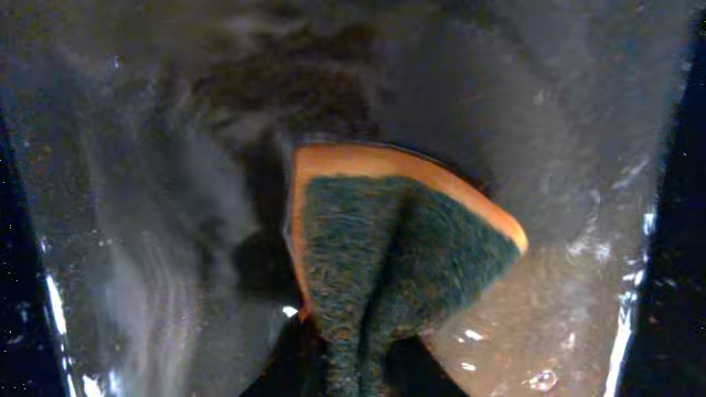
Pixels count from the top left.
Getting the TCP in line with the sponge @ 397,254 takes 1.2 centimetres to the right and 1.7 centimetres up.
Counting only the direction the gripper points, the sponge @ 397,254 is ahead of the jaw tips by 0.9 centimetres.
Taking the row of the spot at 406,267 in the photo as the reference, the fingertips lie below it.
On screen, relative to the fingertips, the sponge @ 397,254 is higher.
